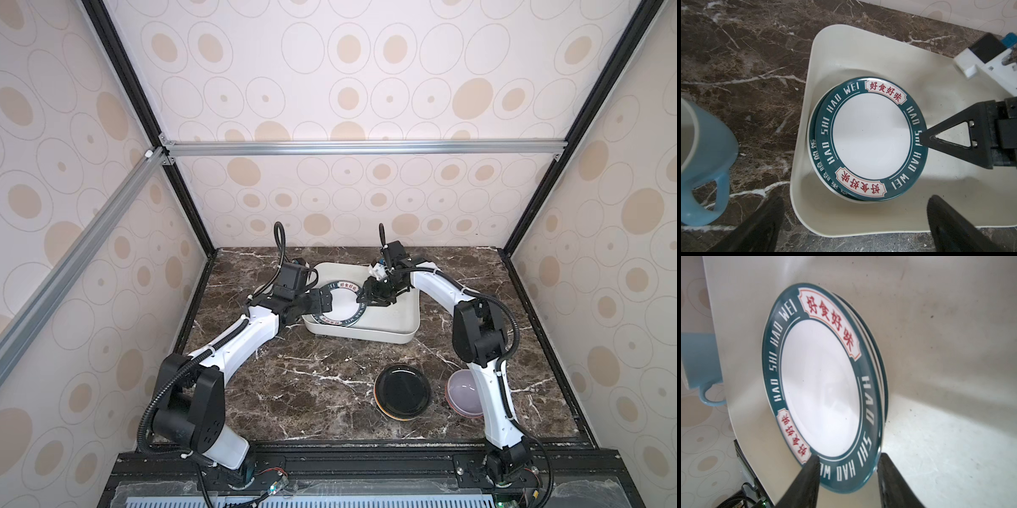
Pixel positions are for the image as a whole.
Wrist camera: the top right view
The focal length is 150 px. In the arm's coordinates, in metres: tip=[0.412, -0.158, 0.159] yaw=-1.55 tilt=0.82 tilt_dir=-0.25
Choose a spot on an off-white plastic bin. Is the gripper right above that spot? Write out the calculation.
Off-white plastic bin: at (942, 80)
Where the gripper would land: (830, 188)
Error right in the image ~ 0.230 m
Error up in the image ~ 0.192 m
Image right, in the arm's axes = (cos(yaw), sin(yaw)) = (cos(-1.55), sin(-1.55)) = (0.021, -1.000)
Image up, in the arm's axes = (-sin(yaw), cos(yaw)) = (1.000, 0.021)
Move = error right * image right + error up * image up = 0.230 * (0.021, -1.000) + 0.192 * (1.000, 0.021) = (0.197, -0.226) m
New position = tip + move = (0.412, -0.158) + (0.197, -0.226) = (0.609, -0.384) m
Length of the move = sqrt(0.197**2 + (-0.226)**2) = 0.300 m
Lined up (within 0.02 m)? 0.300 >= 0.02, so no
